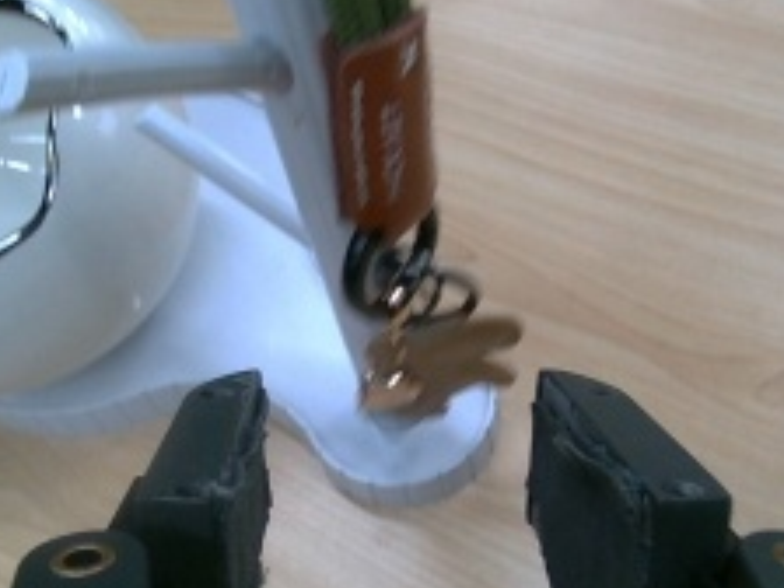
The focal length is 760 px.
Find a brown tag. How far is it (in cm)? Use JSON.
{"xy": [379, 75], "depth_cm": 12.0}
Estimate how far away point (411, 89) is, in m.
0.125
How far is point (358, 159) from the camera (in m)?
0.131
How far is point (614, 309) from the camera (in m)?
0.243
